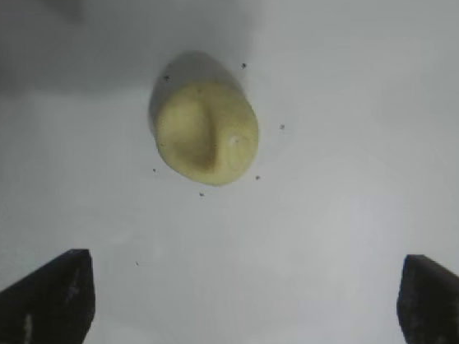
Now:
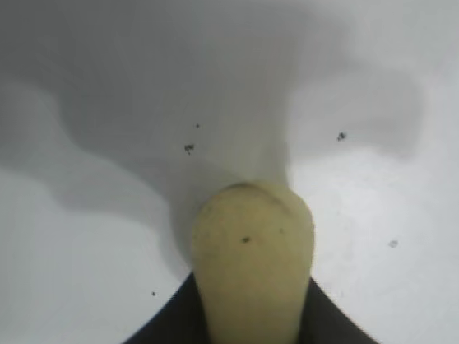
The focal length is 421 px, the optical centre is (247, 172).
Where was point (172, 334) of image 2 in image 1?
on the gripper
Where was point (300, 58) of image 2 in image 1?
[233, 40]
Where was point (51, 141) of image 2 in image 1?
[111, 90]
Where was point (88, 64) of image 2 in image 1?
[131, 49]
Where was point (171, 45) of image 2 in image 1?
[171, 37]
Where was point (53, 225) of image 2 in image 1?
[110, 138]
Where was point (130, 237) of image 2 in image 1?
[151, 143]
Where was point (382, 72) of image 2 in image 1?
[274, 46]
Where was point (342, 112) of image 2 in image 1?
[257, 67]
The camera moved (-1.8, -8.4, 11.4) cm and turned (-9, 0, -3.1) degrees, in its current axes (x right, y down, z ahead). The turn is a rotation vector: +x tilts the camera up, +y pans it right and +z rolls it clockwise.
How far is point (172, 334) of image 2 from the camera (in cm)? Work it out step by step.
Same point in image 1: it moves with the camera, so can't triangulate
Depth ≈ 7.7 cm
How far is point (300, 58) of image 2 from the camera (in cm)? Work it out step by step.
Same point in image 1: (233, 40)
Lens distortion: small
Without the rotation = (233, 40) rotated by (9, 0, 3.1) degrees = (242, -38)
Parallax in y = -38 - 58 = -96 px
Pixels from centre = -38 - 172 = -210 px
Depth = (focal length * move down - pixels from centre * move ahead) / parallax = (421 * (-8.4) - (-210) * 11.4) / (-96) = (-3536.4 - (-2394)) / (-96) = -1142.4 / (-96) = 11.9 cm
